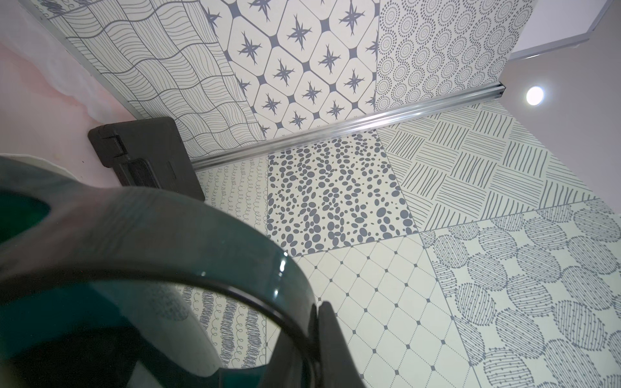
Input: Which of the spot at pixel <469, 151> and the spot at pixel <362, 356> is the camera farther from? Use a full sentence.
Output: Of the two, the spot at pixel <469, 151> and the spot at pixel <362, 356>, the farther is the spot at pixel <469, 151>.
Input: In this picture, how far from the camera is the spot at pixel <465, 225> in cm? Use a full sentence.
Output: The distance between the lens and the spot at pixel <465, 225> is 44.5 centimeters.
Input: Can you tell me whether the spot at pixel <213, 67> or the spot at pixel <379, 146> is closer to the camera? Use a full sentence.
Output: Looking at the spot at pixel <213, 67> and the spot at pixel <379, 146>, what sits nearer the lens is the spot at pixel <213, 67>.
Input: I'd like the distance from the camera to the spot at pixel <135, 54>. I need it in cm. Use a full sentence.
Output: The spot at pixel <135, 54> appears at a camera distance of 45.9 centimeters.
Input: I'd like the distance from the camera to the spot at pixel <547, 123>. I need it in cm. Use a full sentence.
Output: The camera is separated from the spot at pixel <547, 123> by 53.1 centimeters.
